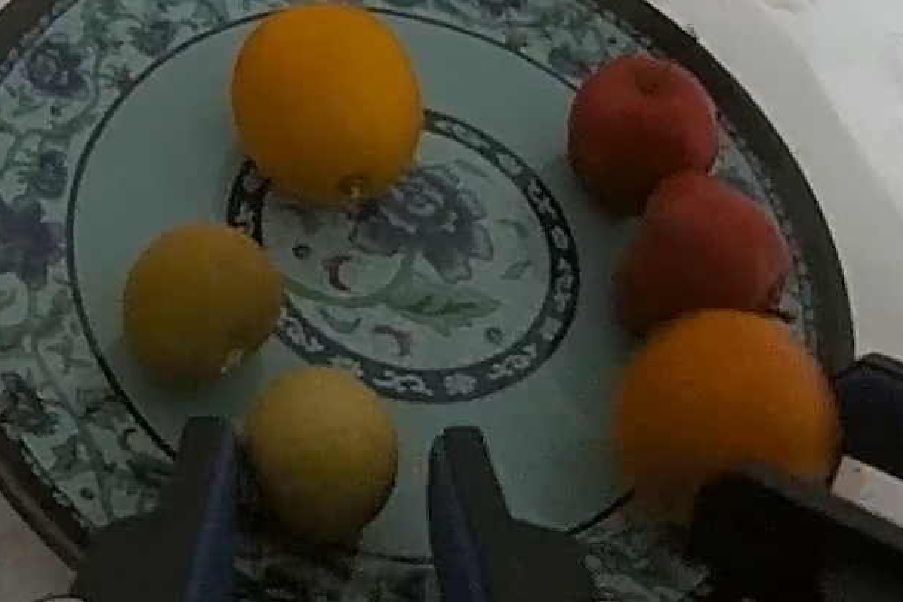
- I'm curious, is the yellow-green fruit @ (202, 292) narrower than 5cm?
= Yes.
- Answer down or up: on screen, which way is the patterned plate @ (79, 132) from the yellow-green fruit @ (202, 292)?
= up
